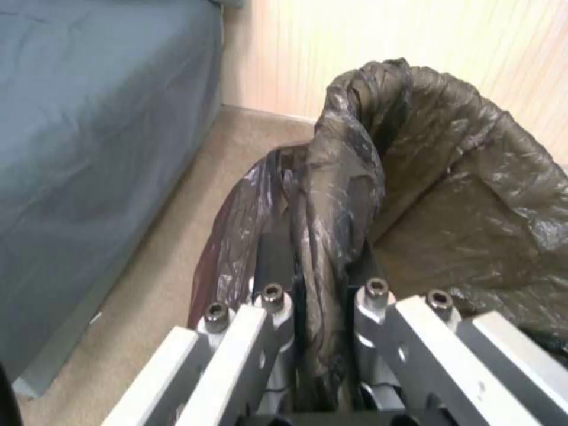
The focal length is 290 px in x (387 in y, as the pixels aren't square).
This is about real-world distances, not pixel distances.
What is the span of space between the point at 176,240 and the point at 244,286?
1.741 ft

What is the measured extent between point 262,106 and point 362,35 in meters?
0.35

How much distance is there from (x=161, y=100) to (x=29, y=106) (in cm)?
19.9

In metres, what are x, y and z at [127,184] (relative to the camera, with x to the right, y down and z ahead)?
(-0.248, -0.041, 0.466)

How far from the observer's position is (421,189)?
21.6cm

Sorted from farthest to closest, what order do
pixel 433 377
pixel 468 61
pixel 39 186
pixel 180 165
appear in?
1. pixel 468 61
2. pixel 180 165
3. pixel 39 186
4. pixel 433 377

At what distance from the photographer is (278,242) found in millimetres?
123

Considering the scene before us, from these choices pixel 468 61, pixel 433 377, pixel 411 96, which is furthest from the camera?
pixel 468 61

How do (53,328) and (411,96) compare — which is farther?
(53,328)

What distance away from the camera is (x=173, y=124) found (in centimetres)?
58.4

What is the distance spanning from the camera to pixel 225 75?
934 mm

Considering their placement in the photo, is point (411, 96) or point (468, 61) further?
point (468, 61)

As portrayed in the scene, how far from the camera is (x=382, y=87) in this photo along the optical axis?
17.9cm

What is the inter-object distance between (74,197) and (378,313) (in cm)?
40.7

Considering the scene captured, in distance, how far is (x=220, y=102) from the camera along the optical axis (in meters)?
0.99

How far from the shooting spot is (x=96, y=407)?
0.44 metres

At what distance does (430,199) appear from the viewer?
0.22 meters

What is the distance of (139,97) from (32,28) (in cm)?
24.4

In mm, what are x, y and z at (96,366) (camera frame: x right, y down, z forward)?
(-304, 183, 475)

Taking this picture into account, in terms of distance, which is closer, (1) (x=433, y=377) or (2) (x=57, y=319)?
(1) (x=433, y=377)

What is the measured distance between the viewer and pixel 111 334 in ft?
1.67

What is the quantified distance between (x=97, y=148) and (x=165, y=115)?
17.4 centimetres

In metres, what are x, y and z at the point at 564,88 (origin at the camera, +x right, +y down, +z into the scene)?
(0.750, -0.258, 0.754)
